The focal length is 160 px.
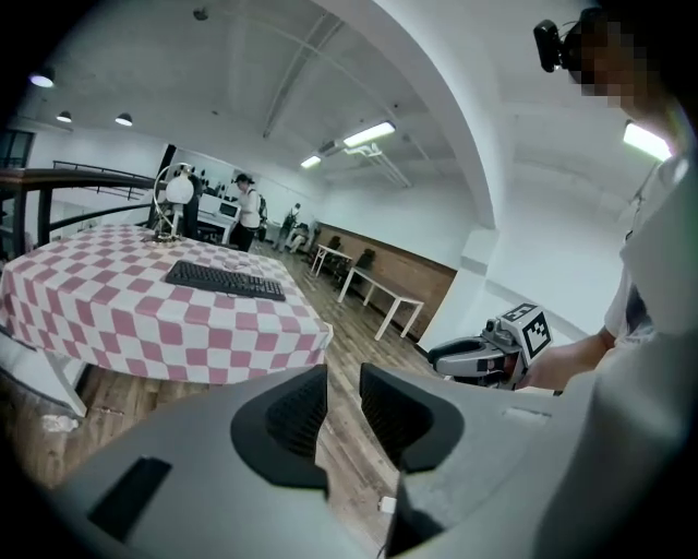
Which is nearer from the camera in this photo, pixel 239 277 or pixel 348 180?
pixel 239 277

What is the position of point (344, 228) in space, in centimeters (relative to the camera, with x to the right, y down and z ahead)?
(-11.3, -168.5, 520.5)

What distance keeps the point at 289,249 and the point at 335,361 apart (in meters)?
4.910

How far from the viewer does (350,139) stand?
2755 mm

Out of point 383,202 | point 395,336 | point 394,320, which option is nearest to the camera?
point 395,336

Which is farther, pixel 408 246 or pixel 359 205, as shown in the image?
pixel 359 205

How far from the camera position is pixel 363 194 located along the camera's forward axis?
4786 millimetres

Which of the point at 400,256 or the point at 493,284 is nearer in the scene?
the point at 493,284

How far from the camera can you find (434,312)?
2.891m

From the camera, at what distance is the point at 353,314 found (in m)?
3.142

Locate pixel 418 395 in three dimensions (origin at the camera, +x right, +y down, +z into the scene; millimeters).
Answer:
(33, 53, 65)

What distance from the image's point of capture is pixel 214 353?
1.360 feet

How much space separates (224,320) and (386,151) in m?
4.322

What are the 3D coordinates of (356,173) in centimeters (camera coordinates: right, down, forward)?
(27.3, -348.0, 480.6)

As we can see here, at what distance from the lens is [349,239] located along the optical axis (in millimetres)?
4987

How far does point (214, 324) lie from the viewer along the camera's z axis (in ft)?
1.308

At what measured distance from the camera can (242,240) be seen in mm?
2621

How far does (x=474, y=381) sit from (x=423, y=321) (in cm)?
315.8

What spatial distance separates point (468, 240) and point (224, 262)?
311.5 cm

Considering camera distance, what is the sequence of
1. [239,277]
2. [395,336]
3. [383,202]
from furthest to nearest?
1. [383,202]
2. [395,336]
3. [239,277]

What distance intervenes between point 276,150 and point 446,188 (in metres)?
5.770

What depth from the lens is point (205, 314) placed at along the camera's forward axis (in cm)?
40.9

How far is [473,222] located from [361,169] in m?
3.479
